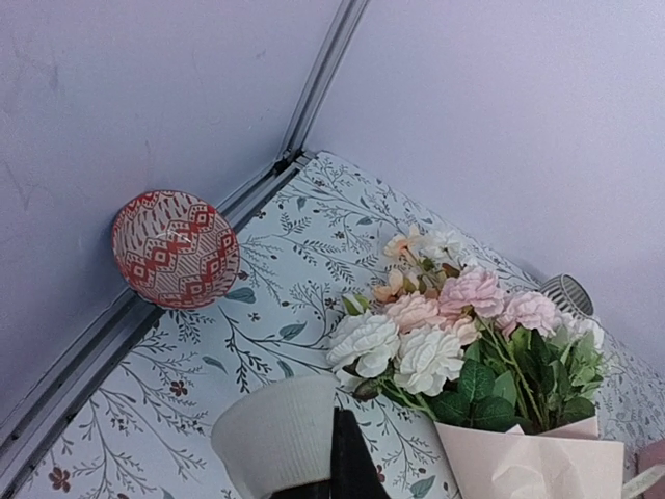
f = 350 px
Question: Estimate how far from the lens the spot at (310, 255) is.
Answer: About 41.5 centimetres.

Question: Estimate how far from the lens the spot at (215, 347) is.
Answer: About 28.9 centimetres.

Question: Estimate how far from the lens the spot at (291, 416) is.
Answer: About 8.0 centimetres.

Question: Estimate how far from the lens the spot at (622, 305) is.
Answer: About 55.6 centimetres.

